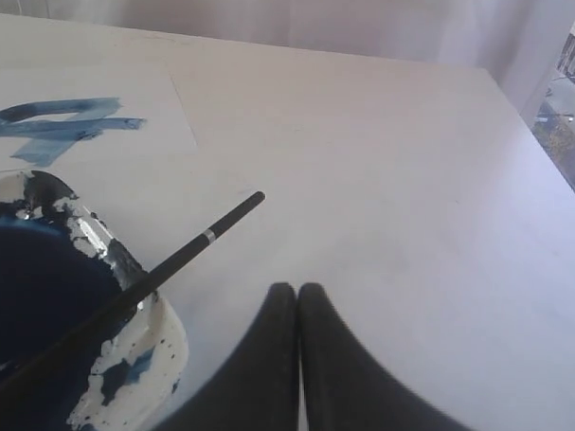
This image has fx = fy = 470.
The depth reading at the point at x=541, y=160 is 50.9 centimeters.
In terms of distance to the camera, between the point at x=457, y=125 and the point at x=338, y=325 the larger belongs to the point at x=457, y=125.
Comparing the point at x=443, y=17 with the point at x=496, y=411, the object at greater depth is the point at x=443, y=17.
